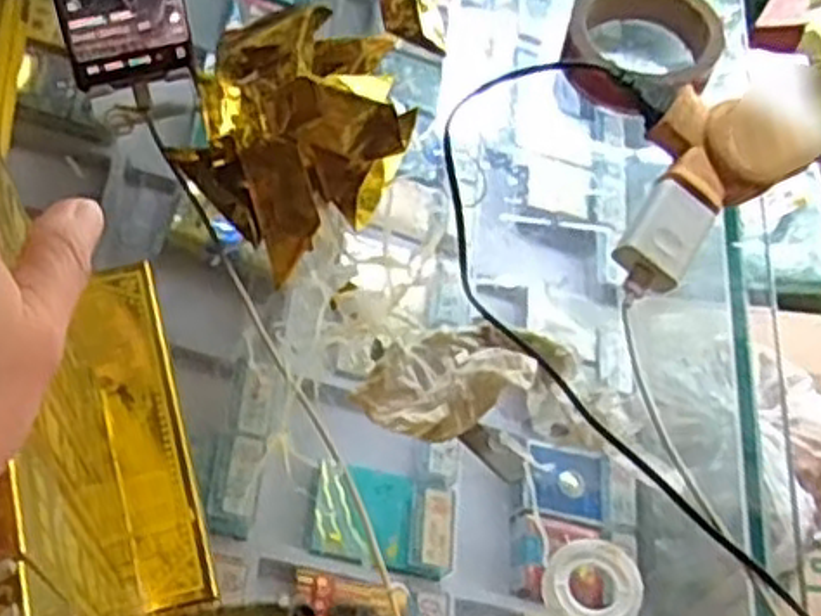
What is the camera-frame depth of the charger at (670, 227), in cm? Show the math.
Edge pixels: (691, 193), (635, 285)
Physical span across the view ≈ 6.3 cm
Span in pixels = √((691 - 635)² + (285 - 193)²) = 108 px
Focal length ≈ 990 px
Depth = focal length × physical span / span in pixels = 990 × 6.3 / 108 = 57.8 cm
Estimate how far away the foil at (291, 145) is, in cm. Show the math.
Edge pixels: (208, 203), (394, 44)
Physical span across the view ≈ 15.1 cm
Span in pixels = √((394 - 208)² + (203 - 44)²) = 245 px
Depth = focal length × physical span / span in pixels = 990 × 15.1 / 245 = 61.0 cm
